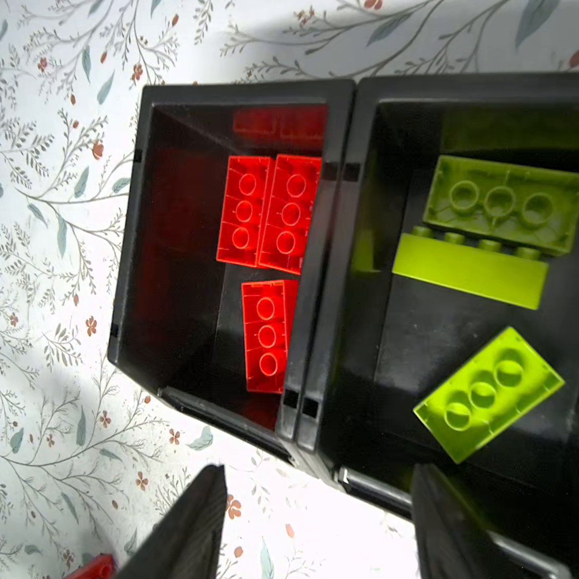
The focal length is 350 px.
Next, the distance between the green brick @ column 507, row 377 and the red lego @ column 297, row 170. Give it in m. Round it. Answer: ~0.15m.
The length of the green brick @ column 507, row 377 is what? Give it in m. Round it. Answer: ~0.06m.
